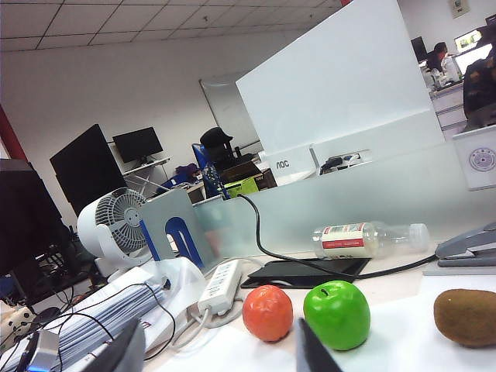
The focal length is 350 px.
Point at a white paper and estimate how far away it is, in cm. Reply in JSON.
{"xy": [228, 349], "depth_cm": 54.7}
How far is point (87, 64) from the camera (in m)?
4.12
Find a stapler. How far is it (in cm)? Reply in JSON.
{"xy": [473, 248], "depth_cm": 48.7}
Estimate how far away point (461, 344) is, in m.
0.37
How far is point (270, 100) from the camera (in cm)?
96.8
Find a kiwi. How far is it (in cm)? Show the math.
Position in the image: (463, 311)
Endpoints: (465, 289), (465, 345)
Span in the image = 345 - 289 = 56 px
True span ≈ 5.5 cm
Depth = focal length × true span / span in the image = 350 × 5.5 / 56 = 34.4 cm
